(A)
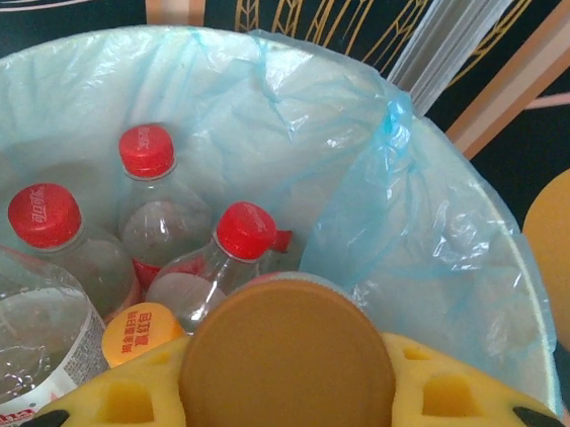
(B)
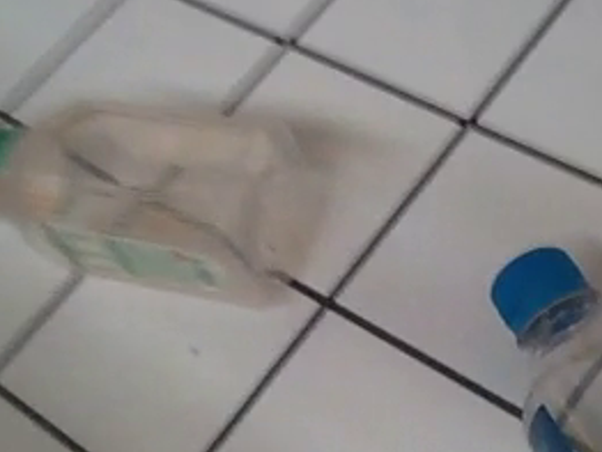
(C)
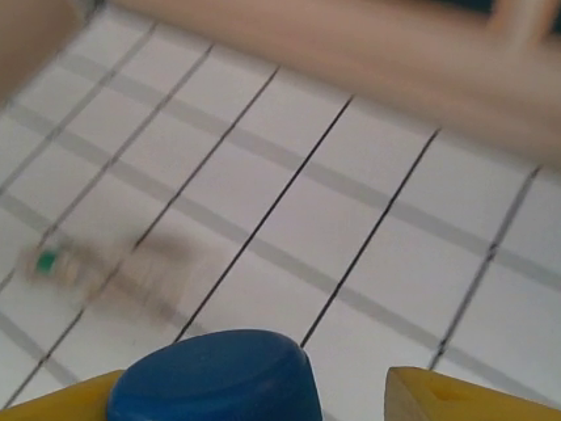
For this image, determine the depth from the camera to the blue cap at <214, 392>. 7.2 cm
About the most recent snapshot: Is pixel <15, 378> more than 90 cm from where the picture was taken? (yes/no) no
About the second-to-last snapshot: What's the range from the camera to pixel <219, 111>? 42.1 cm
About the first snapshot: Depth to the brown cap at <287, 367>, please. 7.0 cm
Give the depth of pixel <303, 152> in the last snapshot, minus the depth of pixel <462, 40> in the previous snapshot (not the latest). 14.1 cm
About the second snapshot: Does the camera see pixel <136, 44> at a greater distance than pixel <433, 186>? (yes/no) yes
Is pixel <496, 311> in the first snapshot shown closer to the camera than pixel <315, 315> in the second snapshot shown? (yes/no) yes
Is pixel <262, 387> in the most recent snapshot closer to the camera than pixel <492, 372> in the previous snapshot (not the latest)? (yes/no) yes
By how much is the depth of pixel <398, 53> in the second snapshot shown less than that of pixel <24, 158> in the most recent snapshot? 19.4 cm
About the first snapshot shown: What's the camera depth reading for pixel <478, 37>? 36.8 cm
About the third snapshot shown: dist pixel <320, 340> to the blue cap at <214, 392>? 39.3 cm
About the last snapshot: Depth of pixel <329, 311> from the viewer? 46.4 cm
